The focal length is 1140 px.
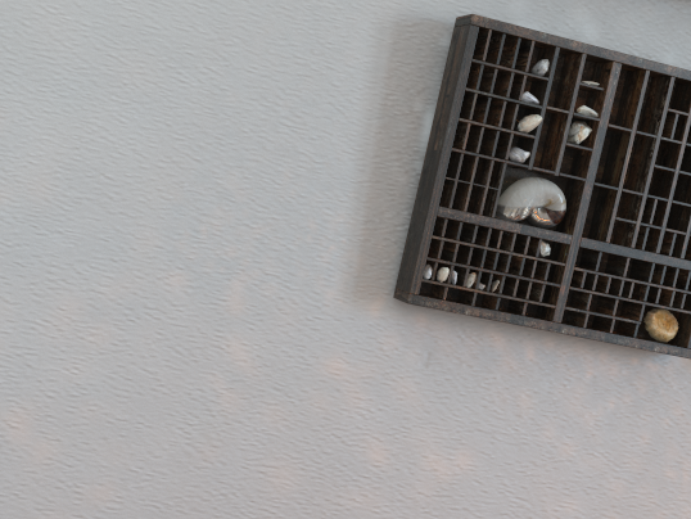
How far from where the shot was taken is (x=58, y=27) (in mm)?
1499

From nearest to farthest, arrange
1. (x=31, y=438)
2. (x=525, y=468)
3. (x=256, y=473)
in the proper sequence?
1. (x=31, y=438)
2. (x=256, y=473)
3. (x=525, y=468)

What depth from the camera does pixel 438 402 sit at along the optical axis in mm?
1712

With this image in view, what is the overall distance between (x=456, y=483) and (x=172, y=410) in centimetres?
45

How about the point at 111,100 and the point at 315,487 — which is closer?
the point at 111,100

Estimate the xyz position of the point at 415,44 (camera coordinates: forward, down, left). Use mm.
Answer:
(1662, -311, -100)

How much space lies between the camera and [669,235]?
68.8 inches

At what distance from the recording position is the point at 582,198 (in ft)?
5.54

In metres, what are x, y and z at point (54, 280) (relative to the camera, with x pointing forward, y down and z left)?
(1.52, 0.03, 0.40)

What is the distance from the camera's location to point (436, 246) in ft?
5.39

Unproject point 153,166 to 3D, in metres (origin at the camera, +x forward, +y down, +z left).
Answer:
(1.55, -0.13, 0.26)

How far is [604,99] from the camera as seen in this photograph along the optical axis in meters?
1.68

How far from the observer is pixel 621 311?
1788 mm

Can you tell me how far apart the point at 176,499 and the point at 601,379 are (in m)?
0.68

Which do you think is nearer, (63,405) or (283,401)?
(63,405)

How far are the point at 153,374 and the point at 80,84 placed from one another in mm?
413

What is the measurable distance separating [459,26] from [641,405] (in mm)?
655

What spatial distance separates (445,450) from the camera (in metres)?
1.72

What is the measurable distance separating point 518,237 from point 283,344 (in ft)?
1.24

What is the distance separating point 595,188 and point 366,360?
1.42ft

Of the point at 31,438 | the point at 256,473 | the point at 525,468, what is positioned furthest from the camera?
the point at 525,468

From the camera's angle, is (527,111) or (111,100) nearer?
(111,100)

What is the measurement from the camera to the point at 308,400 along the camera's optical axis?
5.41 ft
